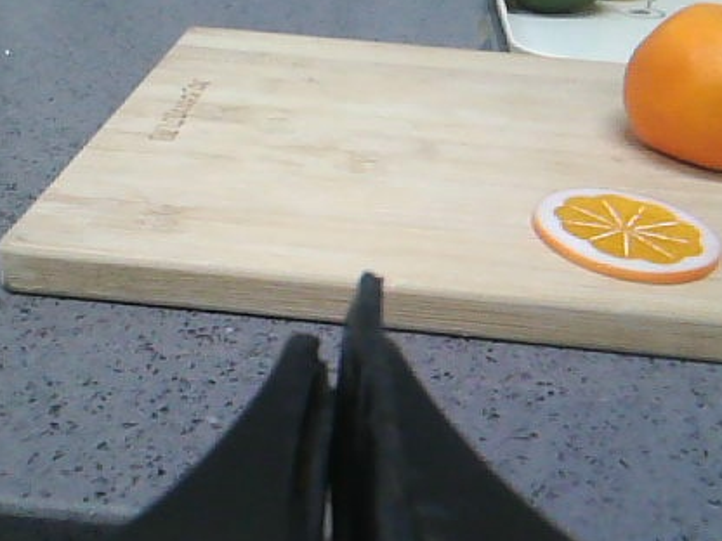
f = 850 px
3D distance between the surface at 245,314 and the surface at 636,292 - 11.7cm
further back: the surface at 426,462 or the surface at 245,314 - The surface at 245,314
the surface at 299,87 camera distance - 38.6cm
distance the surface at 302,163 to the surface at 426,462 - 23.8cm
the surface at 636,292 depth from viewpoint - 25.5cm
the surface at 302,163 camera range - 31.6cm
